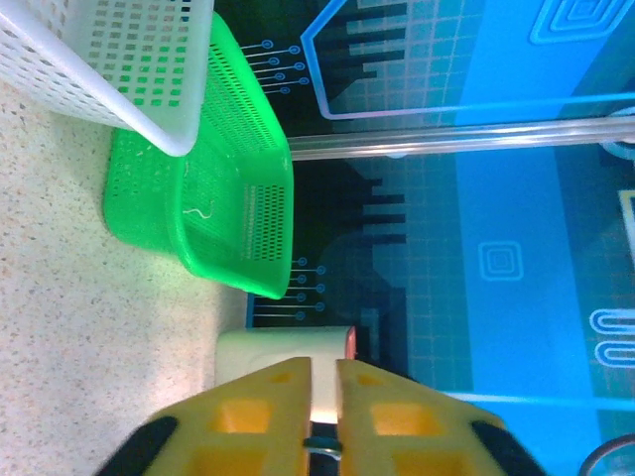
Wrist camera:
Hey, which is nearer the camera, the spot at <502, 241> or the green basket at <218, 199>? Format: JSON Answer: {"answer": "green basket at <218, 199>"}
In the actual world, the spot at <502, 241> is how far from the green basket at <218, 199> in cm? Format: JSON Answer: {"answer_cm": 53.0}
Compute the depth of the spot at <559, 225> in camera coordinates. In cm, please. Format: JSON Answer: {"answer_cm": 72.3}
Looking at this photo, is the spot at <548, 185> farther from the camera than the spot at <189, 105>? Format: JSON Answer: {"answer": true}
